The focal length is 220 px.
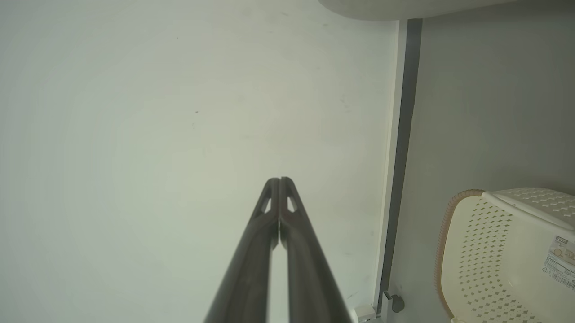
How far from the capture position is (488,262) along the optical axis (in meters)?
0.427

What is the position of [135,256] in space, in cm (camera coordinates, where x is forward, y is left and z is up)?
(64.8, 45.0, -28.8)

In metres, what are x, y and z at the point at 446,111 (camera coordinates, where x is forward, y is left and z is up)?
(0.500, -0.368, 0.113)

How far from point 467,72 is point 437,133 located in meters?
0.152

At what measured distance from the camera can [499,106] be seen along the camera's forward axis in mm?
387

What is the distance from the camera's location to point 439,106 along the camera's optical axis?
1.697 feet

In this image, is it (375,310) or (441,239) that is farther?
(375,310)

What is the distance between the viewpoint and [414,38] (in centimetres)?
53.6

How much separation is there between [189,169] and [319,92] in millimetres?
388

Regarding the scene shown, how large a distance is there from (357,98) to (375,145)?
163 mm

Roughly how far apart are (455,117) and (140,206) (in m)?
0.803

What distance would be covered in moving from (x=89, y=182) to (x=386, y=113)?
31.38 inches

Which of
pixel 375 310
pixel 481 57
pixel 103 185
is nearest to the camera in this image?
pixel 481 57

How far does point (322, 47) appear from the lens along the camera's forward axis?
51.5cm

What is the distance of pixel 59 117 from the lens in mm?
458

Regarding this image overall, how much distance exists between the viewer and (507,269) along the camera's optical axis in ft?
1.343

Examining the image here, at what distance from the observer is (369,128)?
24.87 inches

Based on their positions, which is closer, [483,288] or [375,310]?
[483,288]

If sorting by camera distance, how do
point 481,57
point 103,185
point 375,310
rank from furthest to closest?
point 375,310, point 103,185, point 481,57

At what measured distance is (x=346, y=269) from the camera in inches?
34.55

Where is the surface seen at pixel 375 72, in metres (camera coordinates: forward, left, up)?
(0.565, -0.229, 0.229)

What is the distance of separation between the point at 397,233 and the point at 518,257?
14.59 inches

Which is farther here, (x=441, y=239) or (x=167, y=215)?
(x=167, y=215)
